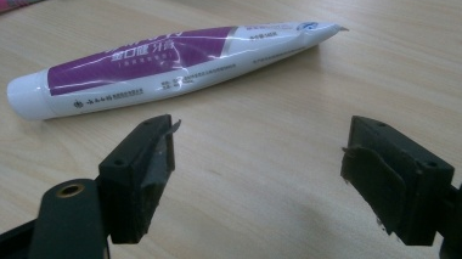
Turning the photo upside down by flipping it top to bottom, on which side would the white-and-purple toothpaste tube appear, left or right?
left
Suppose someone pokes the white-and-purple toothpaste tube so it slides right in the picture; does it go toward the centre or away from the centre of the frame?
toward the centre
